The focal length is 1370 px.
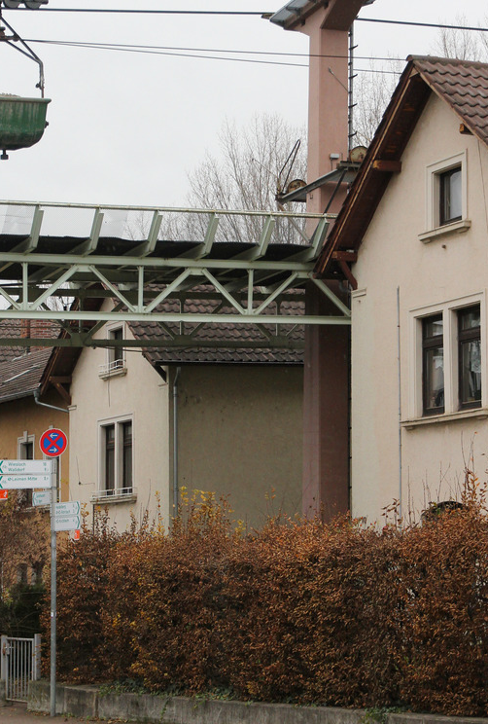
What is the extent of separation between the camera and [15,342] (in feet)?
83.0

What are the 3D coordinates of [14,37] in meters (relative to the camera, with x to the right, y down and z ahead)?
(-3.00, -4.23, 17.84)

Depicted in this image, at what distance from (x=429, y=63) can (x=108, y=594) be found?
9.87 m

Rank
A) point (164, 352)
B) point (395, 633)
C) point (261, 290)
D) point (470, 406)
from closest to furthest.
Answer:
point (395, 633)
point (470, 406)
point (261, 290)
point (164, 352)

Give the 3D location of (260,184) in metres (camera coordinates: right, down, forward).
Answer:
(0.54, -5.93, 45.86)

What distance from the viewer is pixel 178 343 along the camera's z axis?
26190 millimetres

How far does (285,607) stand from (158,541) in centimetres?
326

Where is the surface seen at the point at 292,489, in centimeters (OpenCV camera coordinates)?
(112, 298, 3209)

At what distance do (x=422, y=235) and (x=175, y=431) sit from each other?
408 inches

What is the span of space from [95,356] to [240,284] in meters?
11.3

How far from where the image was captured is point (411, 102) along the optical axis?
22683mm

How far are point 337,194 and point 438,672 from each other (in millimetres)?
15459

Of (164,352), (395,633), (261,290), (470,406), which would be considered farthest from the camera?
(164,352)

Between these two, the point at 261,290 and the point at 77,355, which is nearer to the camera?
the point at 261,290

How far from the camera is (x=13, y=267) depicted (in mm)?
24172

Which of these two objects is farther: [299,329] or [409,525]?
[299,329]

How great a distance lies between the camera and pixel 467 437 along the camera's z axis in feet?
69.4

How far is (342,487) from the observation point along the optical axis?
84.2 ft

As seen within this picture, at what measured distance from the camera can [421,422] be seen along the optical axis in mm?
22188

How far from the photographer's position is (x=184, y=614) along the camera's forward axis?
55.5 ft

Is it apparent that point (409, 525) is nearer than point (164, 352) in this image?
Yes

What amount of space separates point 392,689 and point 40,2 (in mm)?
9478

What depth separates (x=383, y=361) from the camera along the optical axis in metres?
23.5
